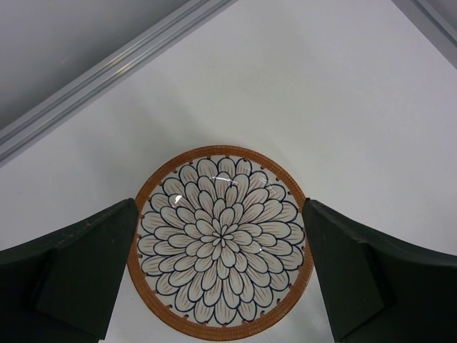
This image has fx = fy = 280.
Robot, how far forward along the gripper's axis is the scale-patterned plate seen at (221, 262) from your fingertips? 1.8 inches.
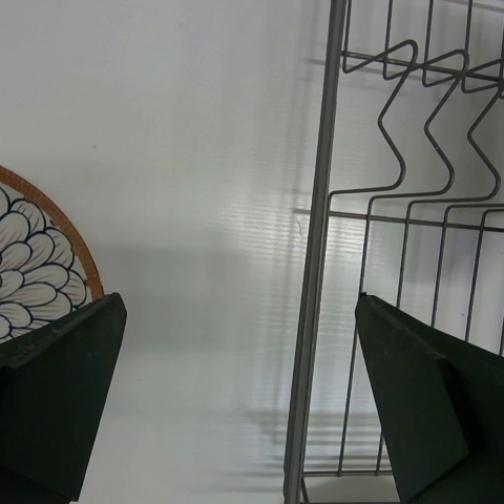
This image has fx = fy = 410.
Robot, how far forward along the gripper's axis is the scale-patterned plate seen at (6, 267) from your fingertips? 3.3 inches.
